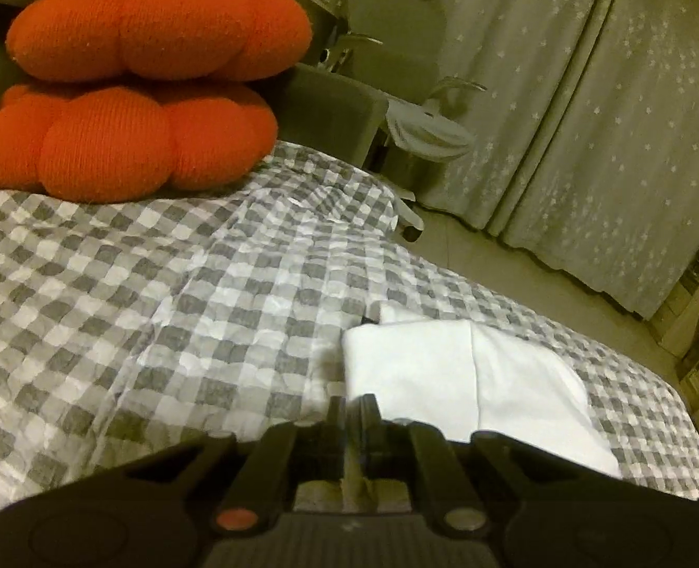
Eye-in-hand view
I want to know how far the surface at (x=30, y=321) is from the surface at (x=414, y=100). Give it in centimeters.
160.7 centimetres
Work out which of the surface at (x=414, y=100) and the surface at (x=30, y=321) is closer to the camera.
The surface at (x=30, y=321)
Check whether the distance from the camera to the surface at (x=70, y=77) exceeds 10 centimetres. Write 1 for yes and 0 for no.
1
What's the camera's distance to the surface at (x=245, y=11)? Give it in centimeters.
28.3 centimetres
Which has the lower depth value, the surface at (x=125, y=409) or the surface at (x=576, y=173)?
The surface at (x=125, y=409)
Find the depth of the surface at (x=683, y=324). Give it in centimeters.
157.4 centimetres
